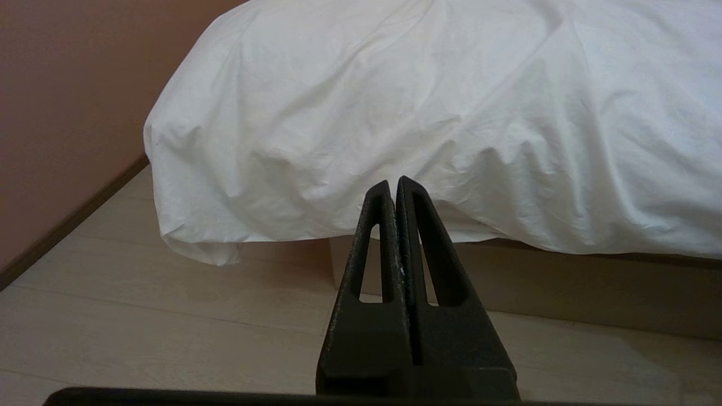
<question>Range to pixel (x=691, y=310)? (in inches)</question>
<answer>30.0 in.</answer>
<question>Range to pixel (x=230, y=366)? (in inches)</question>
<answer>31.5 in.</answer>
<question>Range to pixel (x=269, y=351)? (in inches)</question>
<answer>32.3 in.</answer>
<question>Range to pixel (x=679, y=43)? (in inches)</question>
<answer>19.0 in.</answer>
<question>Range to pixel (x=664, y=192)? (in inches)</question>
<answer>18.0 in.</answer>
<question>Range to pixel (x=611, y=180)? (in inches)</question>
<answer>18.4 in.</answer>
